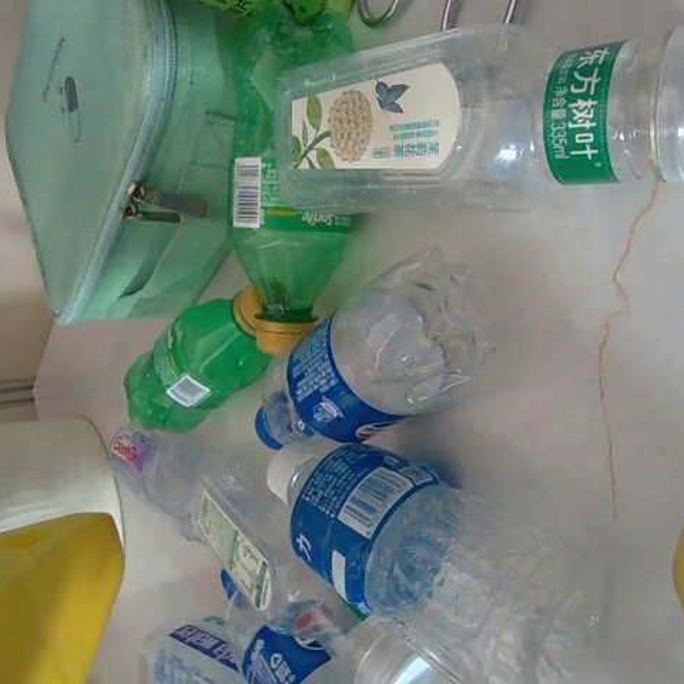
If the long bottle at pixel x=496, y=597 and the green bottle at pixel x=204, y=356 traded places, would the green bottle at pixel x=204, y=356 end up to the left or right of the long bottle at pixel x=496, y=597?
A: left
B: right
B

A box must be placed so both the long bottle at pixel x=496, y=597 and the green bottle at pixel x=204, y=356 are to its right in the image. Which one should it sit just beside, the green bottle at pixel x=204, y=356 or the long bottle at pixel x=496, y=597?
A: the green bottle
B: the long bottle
A

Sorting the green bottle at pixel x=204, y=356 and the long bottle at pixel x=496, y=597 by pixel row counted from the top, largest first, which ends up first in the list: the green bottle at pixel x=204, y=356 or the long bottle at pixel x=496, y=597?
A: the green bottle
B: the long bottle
B

